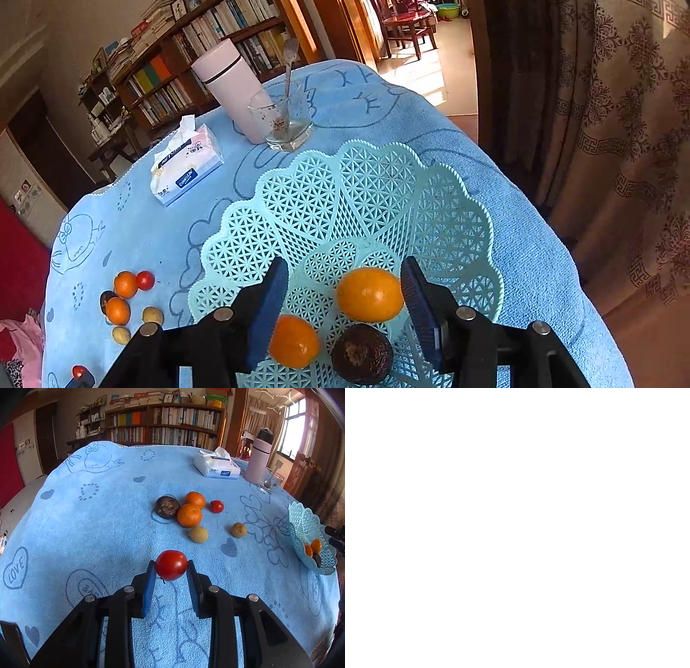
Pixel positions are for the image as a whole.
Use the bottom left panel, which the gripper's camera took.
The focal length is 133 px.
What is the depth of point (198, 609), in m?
0.07
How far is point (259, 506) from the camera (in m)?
0.28
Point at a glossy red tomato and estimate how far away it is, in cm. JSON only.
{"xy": [171, 565], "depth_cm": 10.6}
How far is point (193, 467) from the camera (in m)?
0.38
